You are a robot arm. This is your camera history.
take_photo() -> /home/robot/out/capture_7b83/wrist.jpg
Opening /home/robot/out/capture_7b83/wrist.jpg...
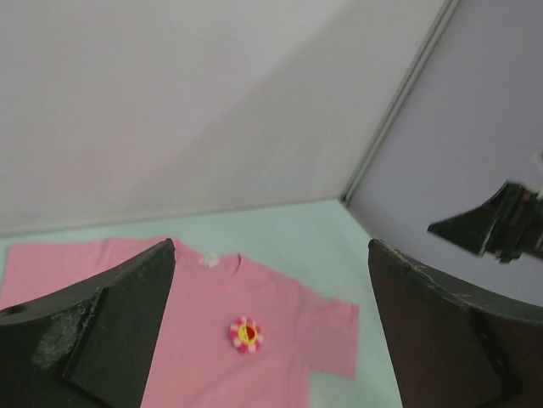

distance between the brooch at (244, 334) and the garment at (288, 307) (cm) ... 13.4
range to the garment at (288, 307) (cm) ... 73.9
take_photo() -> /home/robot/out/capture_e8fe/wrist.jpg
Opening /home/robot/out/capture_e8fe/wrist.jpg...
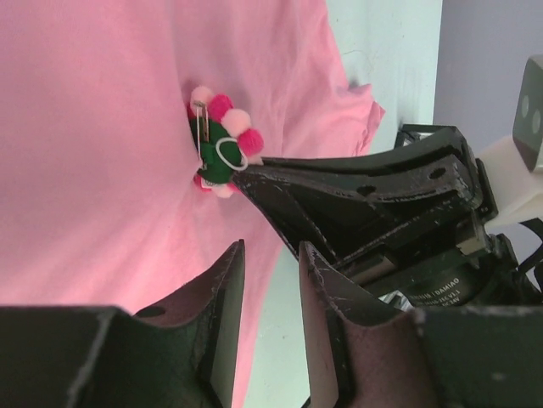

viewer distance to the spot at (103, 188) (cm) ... 17.1
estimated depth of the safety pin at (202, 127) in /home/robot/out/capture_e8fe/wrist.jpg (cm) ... 19.6
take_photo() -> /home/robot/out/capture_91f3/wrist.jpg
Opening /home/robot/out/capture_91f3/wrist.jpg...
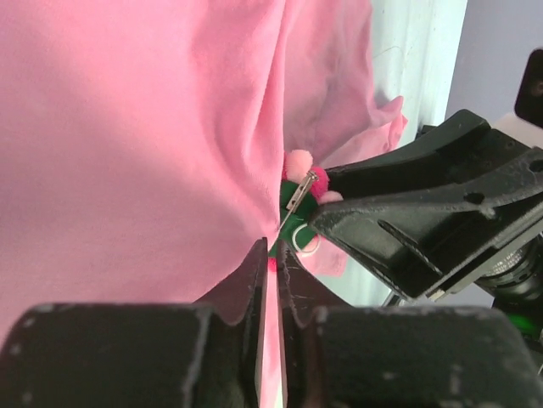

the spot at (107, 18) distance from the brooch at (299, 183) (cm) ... 9.8
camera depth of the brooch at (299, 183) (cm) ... 15.9
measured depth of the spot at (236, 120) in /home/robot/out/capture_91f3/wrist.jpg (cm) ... 13.8
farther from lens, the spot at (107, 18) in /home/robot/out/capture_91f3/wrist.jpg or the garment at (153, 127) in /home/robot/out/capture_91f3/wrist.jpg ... garment at (153, 127) in /home/robot/out/capture_91f3/wrist.jpg
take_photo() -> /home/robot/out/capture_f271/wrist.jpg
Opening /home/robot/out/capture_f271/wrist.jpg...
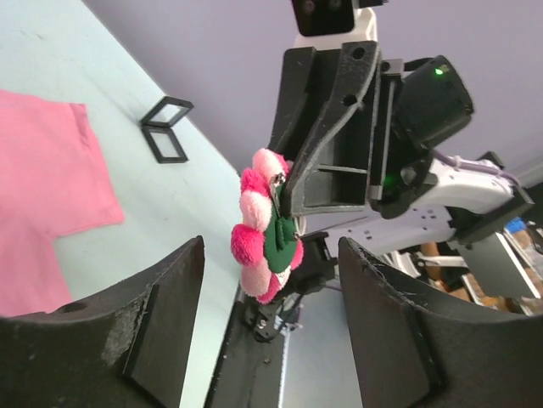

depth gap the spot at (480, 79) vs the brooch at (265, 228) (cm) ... 53.6
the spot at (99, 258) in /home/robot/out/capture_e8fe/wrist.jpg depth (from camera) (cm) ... 17.9
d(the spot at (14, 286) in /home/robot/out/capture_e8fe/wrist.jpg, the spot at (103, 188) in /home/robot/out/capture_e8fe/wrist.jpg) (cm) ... 6.0
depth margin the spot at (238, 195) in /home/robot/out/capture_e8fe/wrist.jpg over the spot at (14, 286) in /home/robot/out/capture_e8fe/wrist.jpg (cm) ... 10.1
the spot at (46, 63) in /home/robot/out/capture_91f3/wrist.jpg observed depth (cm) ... 9.0
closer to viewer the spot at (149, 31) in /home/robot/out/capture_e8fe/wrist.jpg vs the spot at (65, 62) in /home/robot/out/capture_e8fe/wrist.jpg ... spot at (65, 62) in /home/robot/out/capture_e8fe/wrist.jpg
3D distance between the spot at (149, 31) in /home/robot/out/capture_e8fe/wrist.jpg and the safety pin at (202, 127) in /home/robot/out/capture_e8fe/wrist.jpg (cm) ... 5.5
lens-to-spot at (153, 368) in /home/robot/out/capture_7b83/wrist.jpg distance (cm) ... 55.4
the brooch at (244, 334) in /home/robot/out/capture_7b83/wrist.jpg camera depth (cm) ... 64.2
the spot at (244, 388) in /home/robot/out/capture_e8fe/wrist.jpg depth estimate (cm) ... 31.4
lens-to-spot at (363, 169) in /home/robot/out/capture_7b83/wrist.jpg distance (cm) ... 111.5
